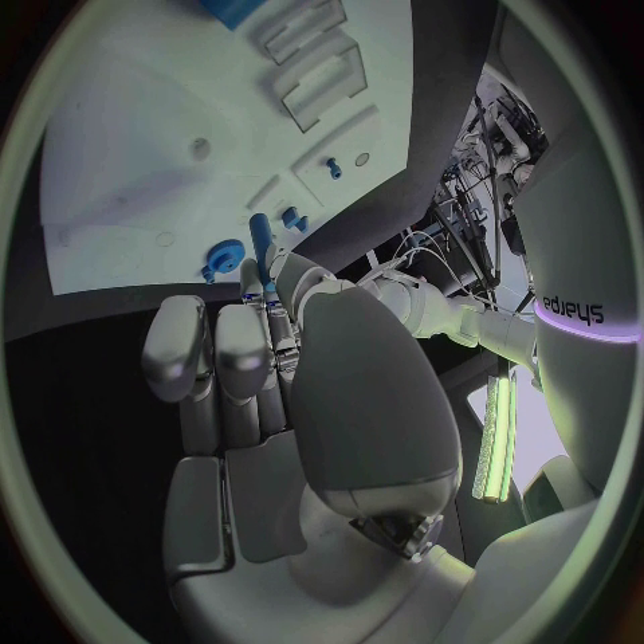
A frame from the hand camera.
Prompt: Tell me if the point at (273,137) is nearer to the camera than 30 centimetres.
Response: yes

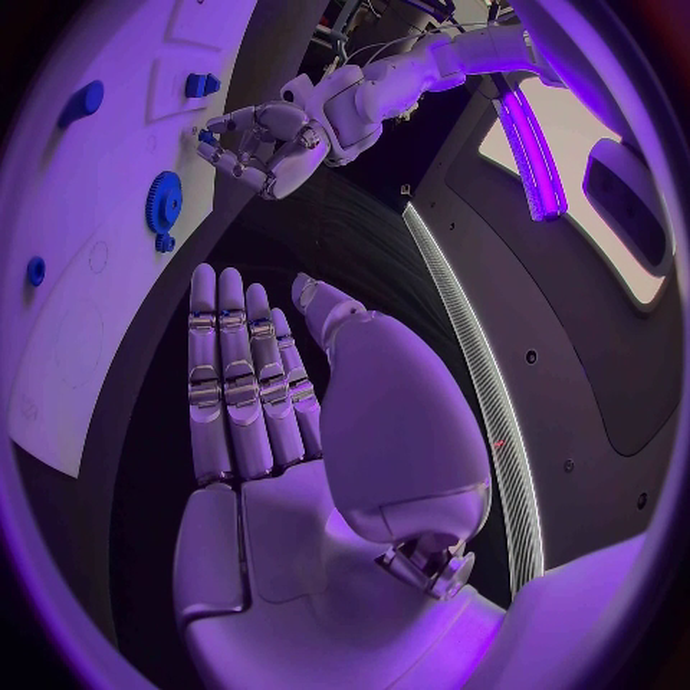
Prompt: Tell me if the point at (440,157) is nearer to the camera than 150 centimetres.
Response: no

